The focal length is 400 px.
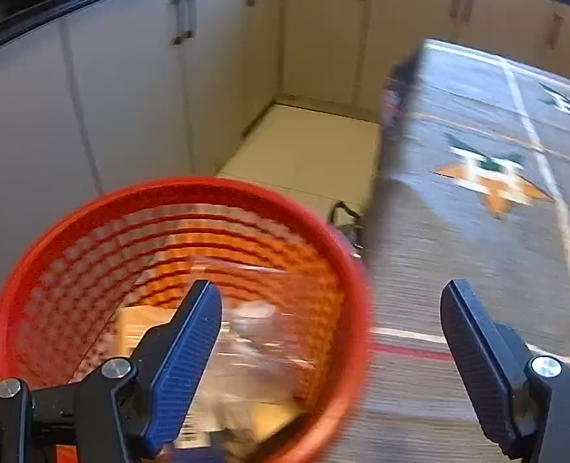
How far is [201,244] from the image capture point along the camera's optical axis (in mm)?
276

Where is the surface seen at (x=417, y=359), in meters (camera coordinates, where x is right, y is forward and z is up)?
(0.062, 0.181, -0.064)

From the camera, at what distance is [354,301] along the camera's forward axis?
0.194 meters

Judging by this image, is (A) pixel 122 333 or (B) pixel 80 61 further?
(B) pixel 80 61

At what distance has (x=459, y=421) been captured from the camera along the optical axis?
0.157 meters

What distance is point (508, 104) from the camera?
1.299ft

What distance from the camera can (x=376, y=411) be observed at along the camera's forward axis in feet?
0.535

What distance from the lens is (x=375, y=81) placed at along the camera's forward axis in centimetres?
159.0

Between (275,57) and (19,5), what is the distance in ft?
4.093

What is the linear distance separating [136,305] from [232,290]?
7.7cm

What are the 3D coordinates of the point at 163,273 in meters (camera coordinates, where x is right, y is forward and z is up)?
(-0.089, 0.283, -0.032)

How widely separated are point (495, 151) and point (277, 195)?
210 mm

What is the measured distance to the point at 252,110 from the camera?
157.0 cm

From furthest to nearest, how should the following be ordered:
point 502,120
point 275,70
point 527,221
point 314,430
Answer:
point 275,70 > point 502,120 > point 527,221 > point 314,430

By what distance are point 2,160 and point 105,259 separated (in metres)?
0.463

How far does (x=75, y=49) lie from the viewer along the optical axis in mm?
616

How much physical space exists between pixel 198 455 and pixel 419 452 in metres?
0.128

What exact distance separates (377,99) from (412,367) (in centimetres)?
163.7

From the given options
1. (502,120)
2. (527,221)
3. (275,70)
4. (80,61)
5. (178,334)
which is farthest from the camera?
(275,70)

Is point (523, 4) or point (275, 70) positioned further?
point (275, 70)

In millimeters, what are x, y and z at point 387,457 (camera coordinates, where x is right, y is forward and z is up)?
(40, 148, -97)

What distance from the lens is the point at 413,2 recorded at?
51.37 inches

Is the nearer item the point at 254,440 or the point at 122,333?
the point at 254,440
